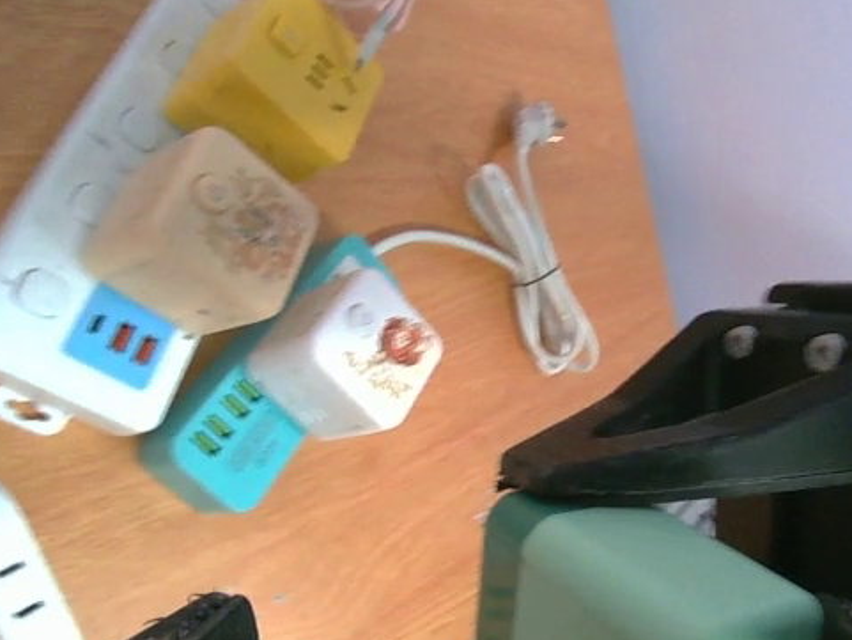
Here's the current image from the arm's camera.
Taking the teal strip at 227,437 as the fixed target, in which direction, right or left, must the white strip at 66,270 travel within the frame?
right

Toward the teal strip at 227,437, how far does the white patterned cube at 351,360 need to go in each camera direction: left/right, up/down, forward/back? (Unit: cm) A rough figure will do. Use signs: + is right and down and forward.
[-6, +3, +1]

Using the teal strip at 227,437 as the origin, is the yellow cube at 280,66 up or down along the image's vertical axis?
up

To end up at the beige cube at 199,226, should the white strip at 66,270 be nudged left or right?
right

Relative to where the beige cube at 199,226 is in the frame, is the white patterned cube at 351,360 up or down?
down

Relative to the teal strip at 227,437, is the white strip at 66,270 up or down in the image?
up

In the picture, would the yellow cube at 280,66 be moved right or left to get to the white strip at 66,270?
left

Is the beige cube at 199,226 under 4 centimeters across?
No

